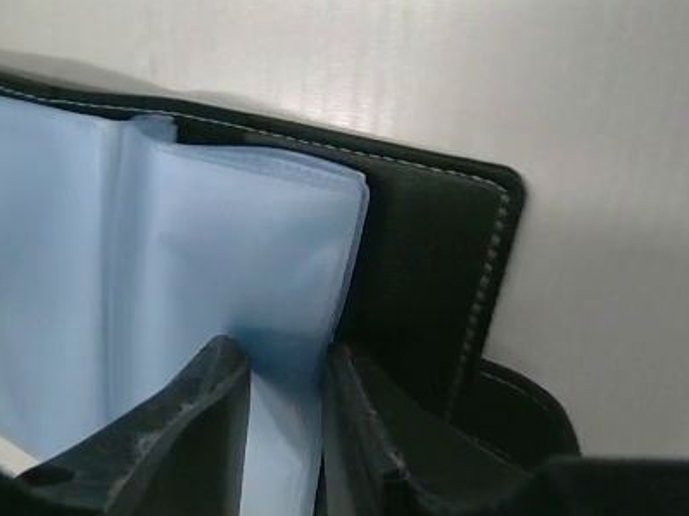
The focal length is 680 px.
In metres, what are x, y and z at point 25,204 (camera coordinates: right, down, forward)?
(-0.077, -0.013, 0.157)

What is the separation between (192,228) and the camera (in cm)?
14.2

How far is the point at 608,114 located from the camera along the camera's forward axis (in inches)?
4.90

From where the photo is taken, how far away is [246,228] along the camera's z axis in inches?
5.49

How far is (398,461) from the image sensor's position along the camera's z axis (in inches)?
3.10

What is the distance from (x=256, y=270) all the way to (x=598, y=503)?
0.115 metres

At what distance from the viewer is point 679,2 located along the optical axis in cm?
11.5

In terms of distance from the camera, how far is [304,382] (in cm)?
15.2

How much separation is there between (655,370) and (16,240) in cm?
14.7

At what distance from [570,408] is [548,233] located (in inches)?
1.55

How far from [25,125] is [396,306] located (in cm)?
9.3

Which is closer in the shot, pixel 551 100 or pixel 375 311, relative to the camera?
pixel 551 100

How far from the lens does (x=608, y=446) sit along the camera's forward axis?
0.484 feet

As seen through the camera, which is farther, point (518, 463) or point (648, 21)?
point (518, 463)

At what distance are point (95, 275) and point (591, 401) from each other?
0.375ft

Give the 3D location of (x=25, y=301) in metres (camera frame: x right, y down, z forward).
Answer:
(-0.082, 0.011, 0.169)

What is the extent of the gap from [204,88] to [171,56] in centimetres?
1.0

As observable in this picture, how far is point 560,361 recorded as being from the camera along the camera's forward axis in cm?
14.4

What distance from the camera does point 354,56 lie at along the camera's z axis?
134 millimetres

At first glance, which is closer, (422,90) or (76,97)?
(422,90)

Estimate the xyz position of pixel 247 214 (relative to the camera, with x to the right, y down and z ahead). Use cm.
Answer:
(-2.0, -0.9, 13.8)
